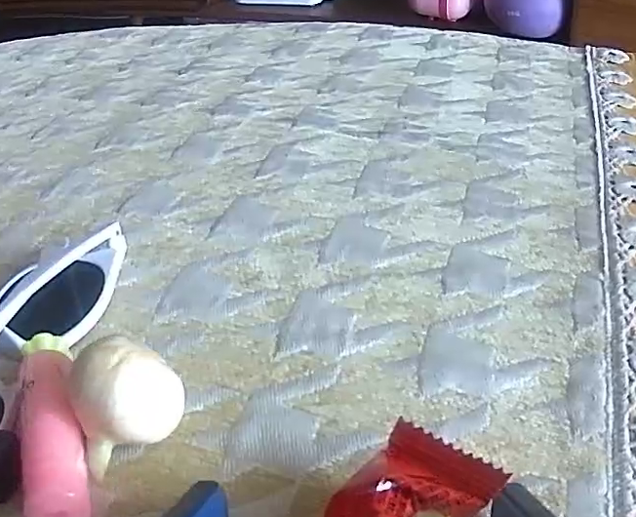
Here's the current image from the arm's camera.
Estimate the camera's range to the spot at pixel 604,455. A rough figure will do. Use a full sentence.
From the lens, the spot at pixel 604,455 is about 7 inches away.
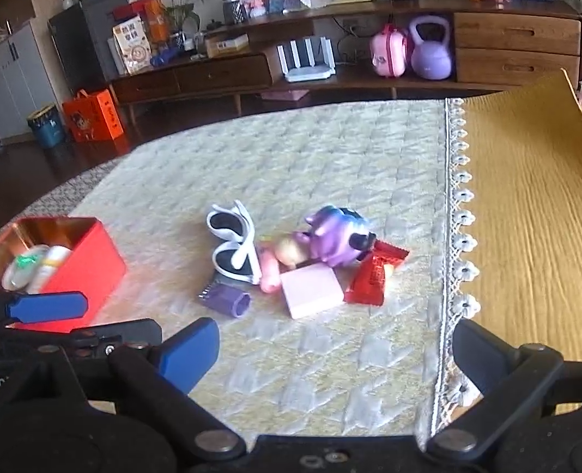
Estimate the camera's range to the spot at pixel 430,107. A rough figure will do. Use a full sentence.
From the lens, the spot at pixel 430,107 is about 21 inches away.
